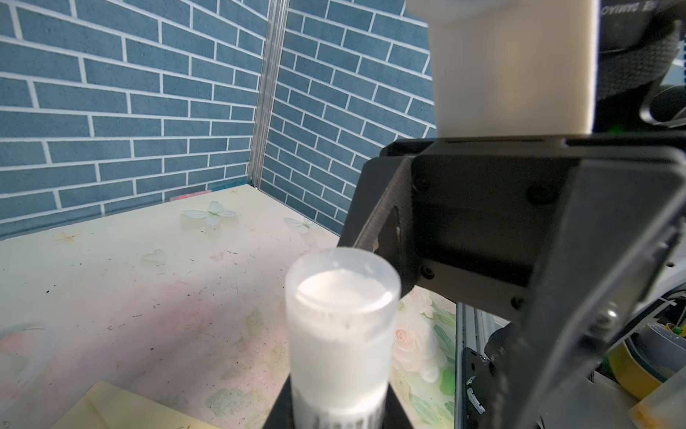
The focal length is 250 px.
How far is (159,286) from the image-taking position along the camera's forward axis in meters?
0.382

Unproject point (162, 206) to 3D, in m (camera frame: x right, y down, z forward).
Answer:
(-0.419, -0.015, 0.557)

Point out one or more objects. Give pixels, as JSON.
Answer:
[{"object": "glue stick", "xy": [340, 338]}]

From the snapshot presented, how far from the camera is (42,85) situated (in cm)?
36.9

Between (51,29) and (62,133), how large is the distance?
13.8 centimetres

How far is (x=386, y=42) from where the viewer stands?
2.031 ft

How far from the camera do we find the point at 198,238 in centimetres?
50.8

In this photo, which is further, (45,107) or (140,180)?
(140,180)

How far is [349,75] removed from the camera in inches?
26.28

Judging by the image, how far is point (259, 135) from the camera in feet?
2.609

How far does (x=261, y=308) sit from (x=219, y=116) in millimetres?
496

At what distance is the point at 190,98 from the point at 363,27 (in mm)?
434

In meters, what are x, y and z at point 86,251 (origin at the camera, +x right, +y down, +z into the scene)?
(-0.428, 0.058, 0.390)

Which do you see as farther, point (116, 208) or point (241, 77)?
point (241, 77)

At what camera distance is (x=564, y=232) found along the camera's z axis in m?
0.062

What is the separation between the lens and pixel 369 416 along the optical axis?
0.198ft

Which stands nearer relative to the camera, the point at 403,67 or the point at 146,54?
the point at 146,54

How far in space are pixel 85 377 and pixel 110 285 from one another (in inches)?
5.51
